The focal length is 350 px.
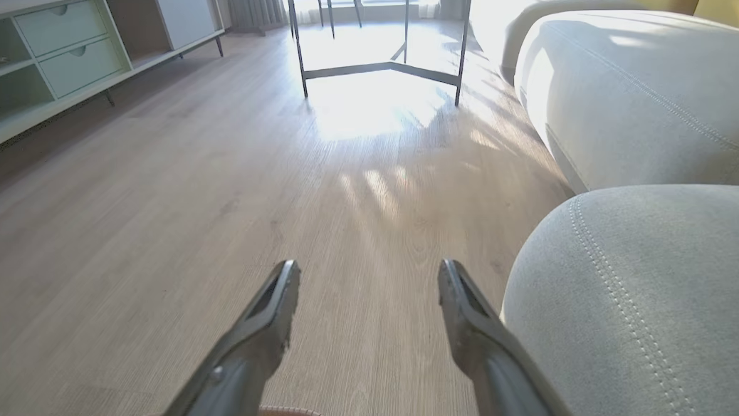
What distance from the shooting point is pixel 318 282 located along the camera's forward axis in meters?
0.727

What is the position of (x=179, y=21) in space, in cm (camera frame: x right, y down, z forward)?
(-101.0, -98.8, 183.4)

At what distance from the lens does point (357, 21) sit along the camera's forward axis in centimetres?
285.3

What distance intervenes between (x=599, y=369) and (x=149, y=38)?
2.224 meters

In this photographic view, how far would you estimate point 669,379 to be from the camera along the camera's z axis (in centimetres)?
22.3

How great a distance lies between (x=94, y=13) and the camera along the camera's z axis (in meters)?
1.371

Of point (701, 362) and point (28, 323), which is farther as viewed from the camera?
point (28, 323)

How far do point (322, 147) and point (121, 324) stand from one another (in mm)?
769

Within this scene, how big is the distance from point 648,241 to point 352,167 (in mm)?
857

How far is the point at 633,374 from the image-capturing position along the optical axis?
24.3 centimetres

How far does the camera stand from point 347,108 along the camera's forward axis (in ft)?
4.802

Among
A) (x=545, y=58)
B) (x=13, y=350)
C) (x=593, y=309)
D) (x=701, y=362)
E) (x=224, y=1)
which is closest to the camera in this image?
(x=701, y=362)

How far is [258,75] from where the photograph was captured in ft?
6.339

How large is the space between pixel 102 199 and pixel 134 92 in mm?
1098

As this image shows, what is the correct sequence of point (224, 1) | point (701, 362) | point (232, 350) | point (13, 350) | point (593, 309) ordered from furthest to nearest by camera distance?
1. point (224, 1)
2. point (13, 350)
3. point (593, 309)
4. point (701, 362)
5. point (232, 350)

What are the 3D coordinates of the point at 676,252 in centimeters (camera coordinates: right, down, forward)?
(25.1, 3.6, 28.3)

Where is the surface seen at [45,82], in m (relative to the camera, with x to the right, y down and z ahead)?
(-1.162, -0.451, 1.208)

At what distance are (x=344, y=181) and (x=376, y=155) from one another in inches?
6.77

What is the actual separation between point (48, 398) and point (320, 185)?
2.369 feet

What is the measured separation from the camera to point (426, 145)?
1175mm

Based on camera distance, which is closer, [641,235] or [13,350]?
[641,235]

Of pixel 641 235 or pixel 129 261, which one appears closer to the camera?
pixel 641 235

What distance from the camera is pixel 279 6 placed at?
2.839 m
